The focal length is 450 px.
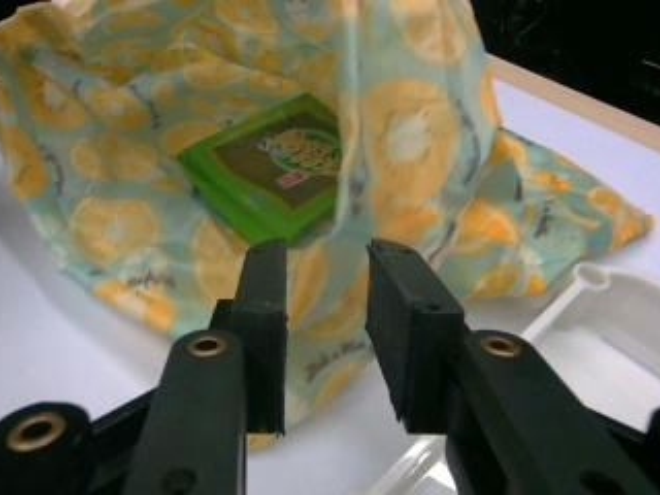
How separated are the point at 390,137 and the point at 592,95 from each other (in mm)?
1791

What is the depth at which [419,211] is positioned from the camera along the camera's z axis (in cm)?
14.6

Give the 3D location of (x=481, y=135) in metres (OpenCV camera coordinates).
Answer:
(0.053, -0.040, 0.163)

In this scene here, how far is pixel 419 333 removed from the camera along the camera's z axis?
0.250 feet

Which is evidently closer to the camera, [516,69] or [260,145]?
[260,145]

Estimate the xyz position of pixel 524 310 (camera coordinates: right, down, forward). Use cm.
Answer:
(10.5, 3.4, 25.3)

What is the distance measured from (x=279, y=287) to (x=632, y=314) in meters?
0.227

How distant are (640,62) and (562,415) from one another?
1790 millimetres

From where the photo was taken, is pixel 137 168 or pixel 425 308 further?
pixel 137 168

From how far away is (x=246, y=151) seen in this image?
29.0 cm

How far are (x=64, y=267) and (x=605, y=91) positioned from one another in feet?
5.962

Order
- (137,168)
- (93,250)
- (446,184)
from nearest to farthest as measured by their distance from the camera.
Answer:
(446,184)
(93,250)
(137,168)

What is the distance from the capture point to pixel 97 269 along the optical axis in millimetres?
221

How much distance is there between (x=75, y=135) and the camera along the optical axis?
0.260 metres

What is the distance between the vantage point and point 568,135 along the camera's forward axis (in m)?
0.389

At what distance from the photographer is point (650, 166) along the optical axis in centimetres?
37.0

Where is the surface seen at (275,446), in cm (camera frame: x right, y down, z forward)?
(-2.3, 8.4, 18.8)

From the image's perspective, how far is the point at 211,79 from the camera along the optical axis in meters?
0.304

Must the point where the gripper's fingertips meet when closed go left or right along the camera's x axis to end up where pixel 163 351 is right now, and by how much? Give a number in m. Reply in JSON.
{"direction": "left", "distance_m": 0.081}

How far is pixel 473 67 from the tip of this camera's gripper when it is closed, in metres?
0.106

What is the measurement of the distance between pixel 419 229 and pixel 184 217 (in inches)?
6.16

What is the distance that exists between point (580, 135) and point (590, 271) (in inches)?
8.13

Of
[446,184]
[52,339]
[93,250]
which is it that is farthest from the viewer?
[93,250]

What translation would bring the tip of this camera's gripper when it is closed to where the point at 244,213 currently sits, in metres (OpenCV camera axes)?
(-0.048, -0.026, 0.143)

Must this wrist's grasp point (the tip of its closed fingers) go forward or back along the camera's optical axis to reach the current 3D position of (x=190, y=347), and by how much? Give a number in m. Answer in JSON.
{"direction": "back", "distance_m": 0.045}

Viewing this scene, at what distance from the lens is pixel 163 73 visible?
0.963 ft

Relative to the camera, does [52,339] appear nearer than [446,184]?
No
